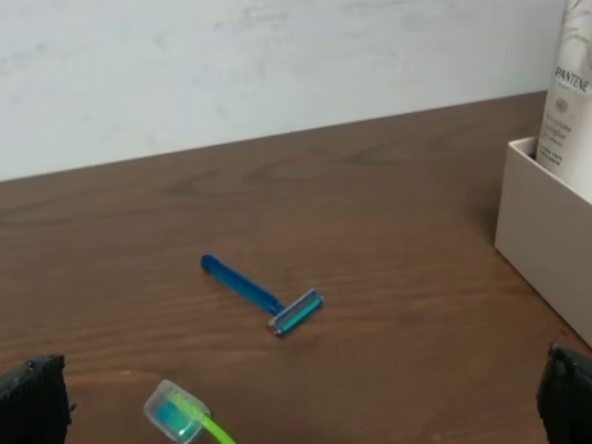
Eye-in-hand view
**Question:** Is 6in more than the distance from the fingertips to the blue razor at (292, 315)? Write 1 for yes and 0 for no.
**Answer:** 0

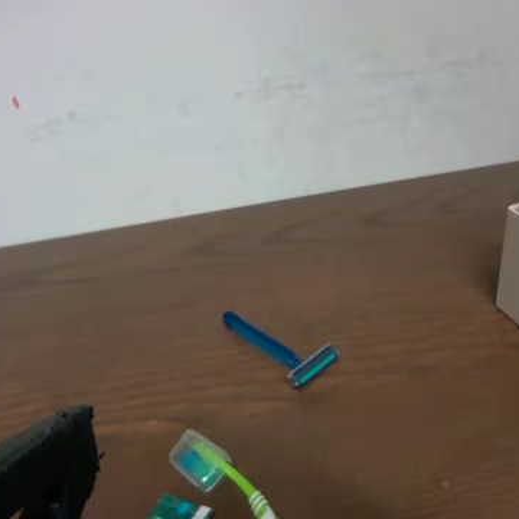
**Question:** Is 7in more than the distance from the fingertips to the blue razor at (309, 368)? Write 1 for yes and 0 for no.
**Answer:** 0

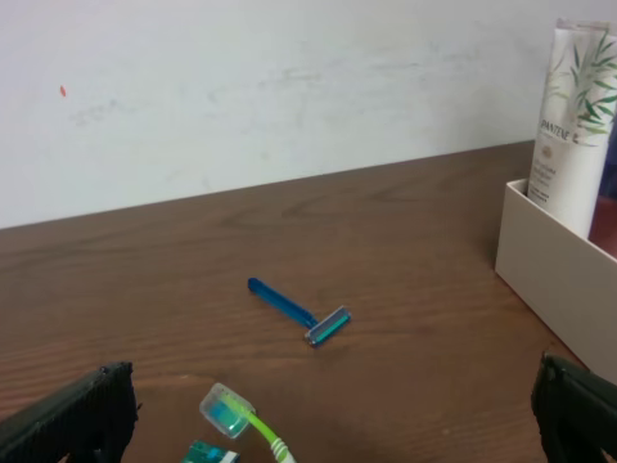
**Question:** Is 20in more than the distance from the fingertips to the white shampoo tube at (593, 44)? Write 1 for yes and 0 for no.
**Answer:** 1

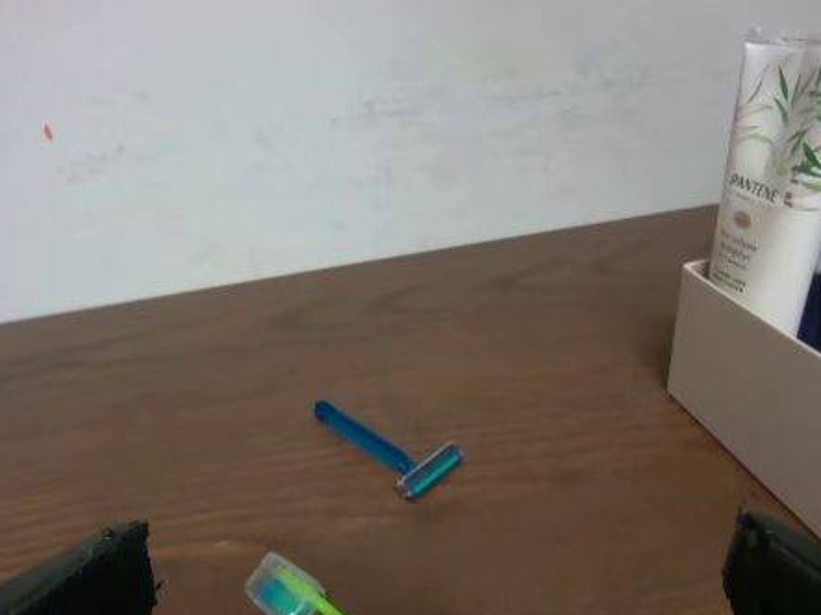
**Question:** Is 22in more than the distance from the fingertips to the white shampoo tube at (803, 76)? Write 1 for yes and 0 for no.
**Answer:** 1

